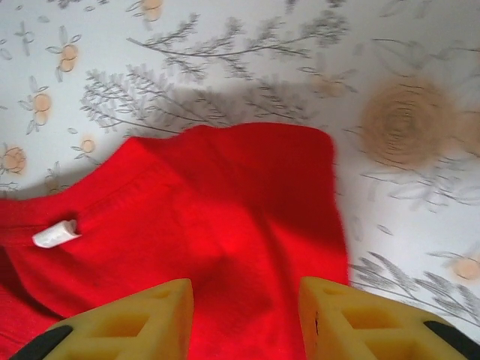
I'd like to know the width of the white tag. Answer in inches.
0.4 inches
The white tag or the red cloth: which one is nearer the camera?
the red cloth
